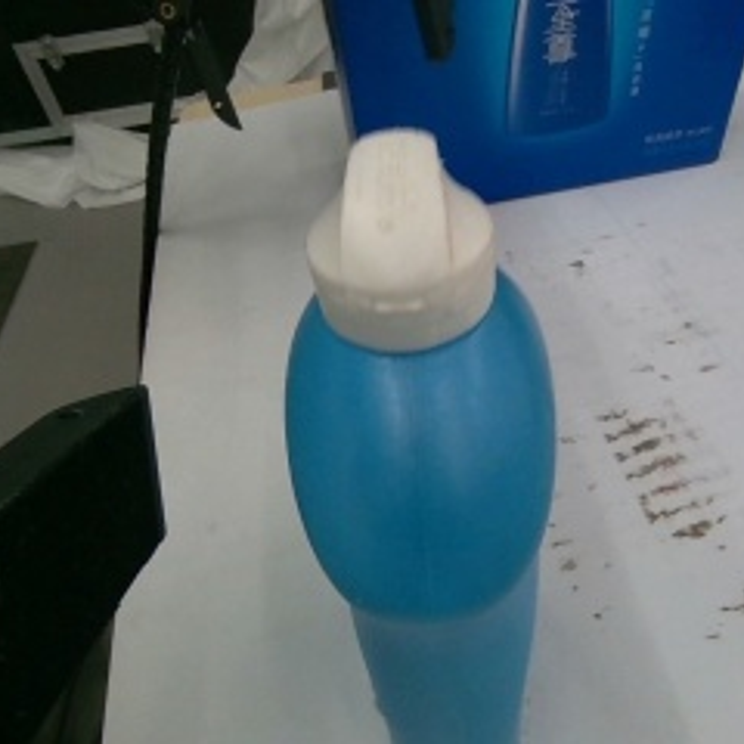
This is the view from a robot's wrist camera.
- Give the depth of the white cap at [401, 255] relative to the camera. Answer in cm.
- The camera depth at the white cap at [401, 255] is 10.5 cm.
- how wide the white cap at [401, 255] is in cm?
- A gripper closing on the white cap at [401, 255] needs an opening of about 3.1 cm.
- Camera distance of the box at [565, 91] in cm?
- The distance from the camera to the box at [565, 91] is 40.0 cm.
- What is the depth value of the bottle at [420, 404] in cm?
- Measured from the camera, the bottle at [420, 404] is 11.2 cm away.
